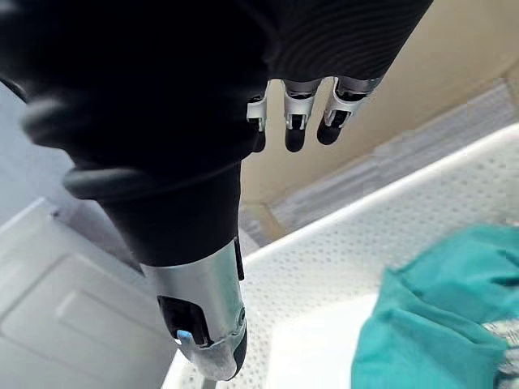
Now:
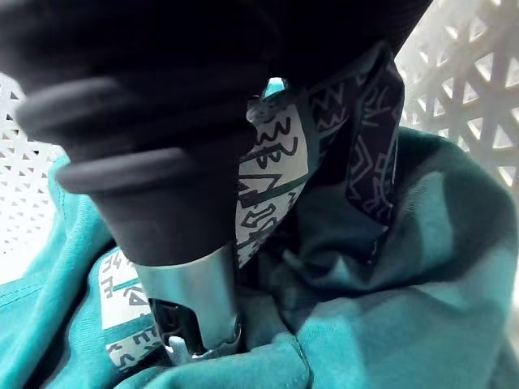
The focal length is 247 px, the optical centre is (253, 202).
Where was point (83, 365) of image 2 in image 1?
out of view
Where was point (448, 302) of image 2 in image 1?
out of view
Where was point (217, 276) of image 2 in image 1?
moved
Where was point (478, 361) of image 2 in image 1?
out of view
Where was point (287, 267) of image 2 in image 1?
out of view
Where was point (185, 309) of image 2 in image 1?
on the gripper
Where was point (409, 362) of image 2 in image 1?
out of view
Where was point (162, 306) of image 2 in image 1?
on the gripper
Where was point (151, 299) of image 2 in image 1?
on the gripper
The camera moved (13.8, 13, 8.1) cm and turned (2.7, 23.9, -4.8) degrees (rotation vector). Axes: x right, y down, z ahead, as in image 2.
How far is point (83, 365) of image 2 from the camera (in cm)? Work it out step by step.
Same point in image 1: out of view, so can't triangulate
Depth ≈ 7.8 cm
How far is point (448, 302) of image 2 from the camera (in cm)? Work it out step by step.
Same point in image 1: out of view, so can't triangulate
Depth ≈ 7.2 cm
